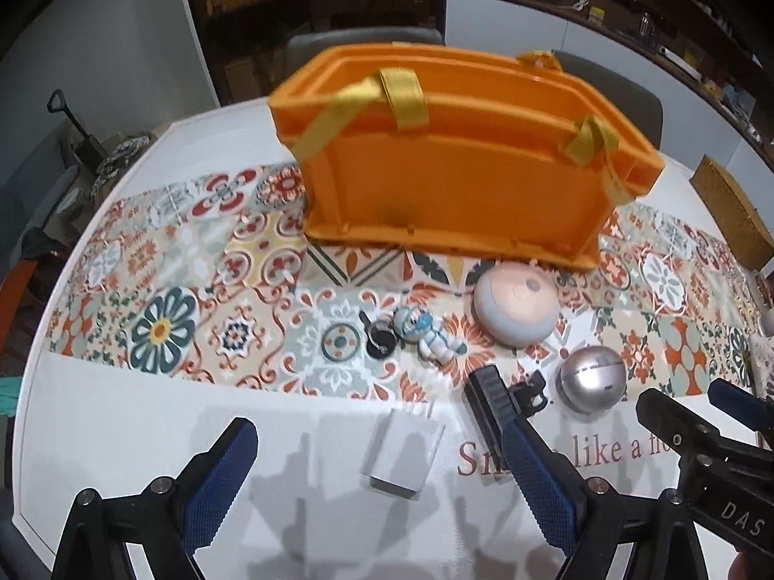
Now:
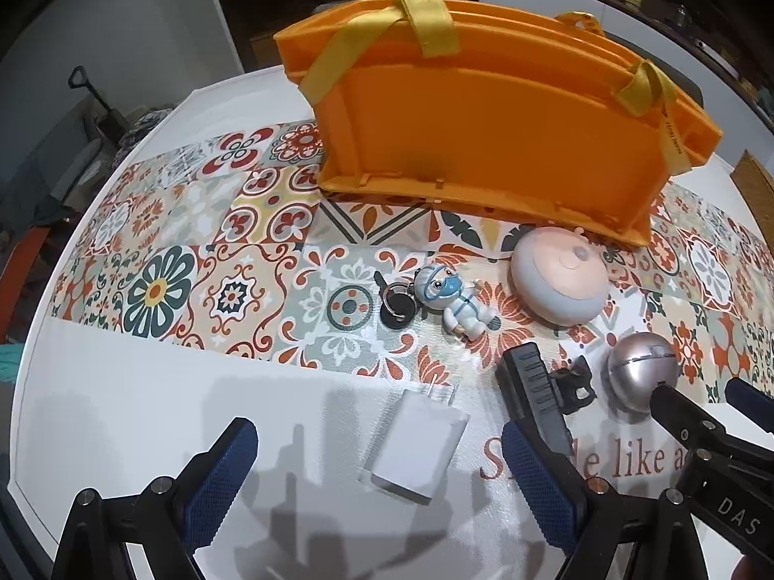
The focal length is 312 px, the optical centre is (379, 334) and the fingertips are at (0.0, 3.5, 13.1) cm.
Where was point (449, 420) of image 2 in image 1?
[429, 430]
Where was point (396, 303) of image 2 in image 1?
[379, 338]
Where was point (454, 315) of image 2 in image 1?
[427, 345]
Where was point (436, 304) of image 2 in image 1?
[412, 337]
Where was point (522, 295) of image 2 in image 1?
[483, 324]
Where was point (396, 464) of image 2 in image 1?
[390, 468]
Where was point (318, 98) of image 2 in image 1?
[305, 157]
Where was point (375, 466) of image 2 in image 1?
[373, 471]
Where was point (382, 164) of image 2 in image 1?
[361, 214]
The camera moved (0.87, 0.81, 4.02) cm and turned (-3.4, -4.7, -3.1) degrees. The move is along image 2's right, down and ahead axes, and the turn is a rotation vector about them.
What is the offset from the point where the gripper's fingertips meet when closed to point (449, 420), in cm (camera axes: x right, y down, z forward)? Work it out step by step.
Same point in image 1: (429, 430)
Lens distortion: small
Without the rotation = (429, 430) rotated by (3.4, 4.7, 3.1) degrees = (450, 415)
Shift in y = 415 - 420 = -5 px, too small to triangulate
Depth ≈ 14.7 cm
Right of the camera ≈ 3.4 cm
Down from the camera ≈ 4.2 cm
From the fingertips = (right, down, depth) - fingertips = (3.4, 4.2, 14.7) - (0.0, 3.5, 13.1) = (3.4, 0.7, 1.6) cm
If I closed now, would that point be between the fingertips? maybe
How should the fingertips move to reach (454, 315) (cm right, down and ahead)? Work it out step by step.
Same point in image 1: (427, 345)
Lens distortion: small
Without the rotation = (427, 345) rotated by (3.4, 4.7, 3.1) degrees = (453, 330)
Shift in y = 330 - 315 = 15 px
Pixels from centre = 330 - 334 = -4 px
Depth = (focal length * move down - pixels from centre * move ahead) / shift = (312 * 0.81 - (-4) * 4.02) / 15 = (252.72 - (-16.08)) / 15 = 268.8 / 15 = 17.9 cm
Right of the camera = (x - centre x) * depth / focal length = (454 - 379) * 17.9 / 312 = 4.3 cm
Down from the camera = (y - centre y) * depth / focal length = (315 - 334) * 17.9 / 312 = -1.1 cm
From the fingertips = (right, down, depth) - fingertips = (4.3, -1.1, 17.9) - (0.0, 3.5, 13.1) = (4.3, -4.6, 4.8) cm
If I closed now, would that point be between the fingertips? no
